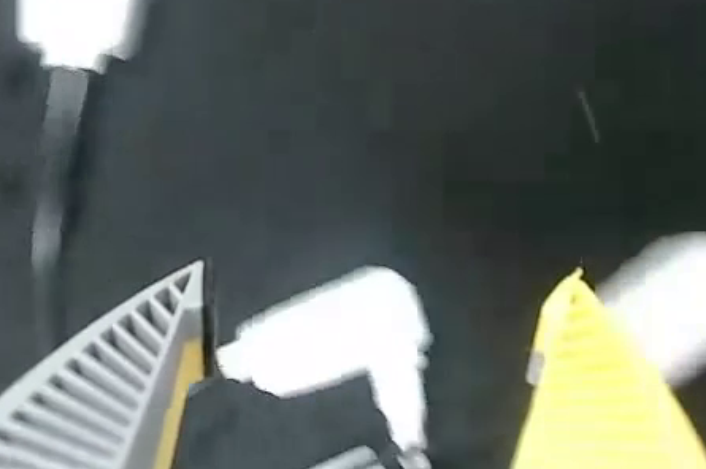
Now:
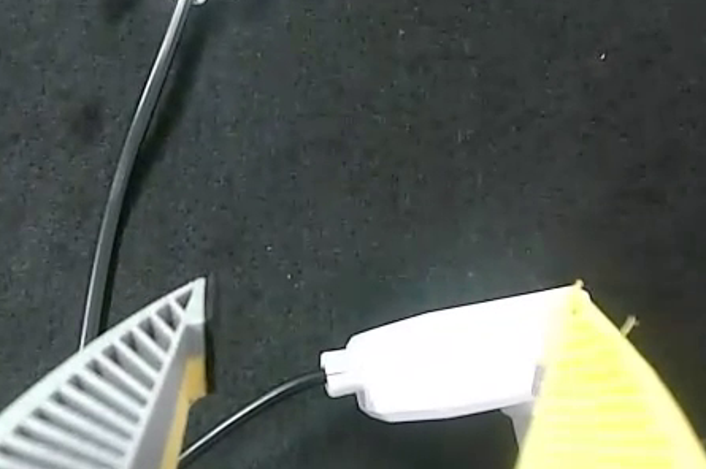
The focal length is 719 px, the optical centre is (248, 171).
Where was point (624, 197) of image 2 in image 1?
[439, 181]
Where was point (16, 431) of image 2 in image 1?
on the gripper
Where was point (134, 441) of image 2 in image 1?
on the gripper
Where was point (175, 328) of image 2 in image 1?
on the gripper
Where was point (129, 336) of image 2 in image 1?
on the gripper
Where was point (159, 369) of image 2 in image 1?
on the gripper
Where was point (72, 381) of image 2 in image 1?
on the gripper
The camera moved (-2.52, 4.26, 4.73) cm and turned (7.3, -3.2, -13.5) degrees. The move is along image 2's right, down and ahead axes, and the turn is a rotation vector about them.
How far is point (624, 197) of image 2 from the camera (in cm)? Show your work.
Match in image 1: (439, 181)
Lens distortion: small
Corrected for the turn = (439, 181) rotated by (-7.3, 3.2, 13.5) degrees = (467, 324)
Parallax in x = 467 - 624 = -157 px
Pixels from centre = 467 - 248 = 219 px
Depth = (focal length * move right - pixels from centre * move ahead) / parallax = (719 * (-2.52) - 219 * 4.73) / (-157) = (-1811.88 - 1035.87) / (-157) = -2847.75 / (-157) = 18.1 cm
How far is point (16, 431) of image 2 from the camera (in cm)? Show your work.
Match in image 1: it moves with the camera, so can't triangulate
Depth: about 9.0 cm
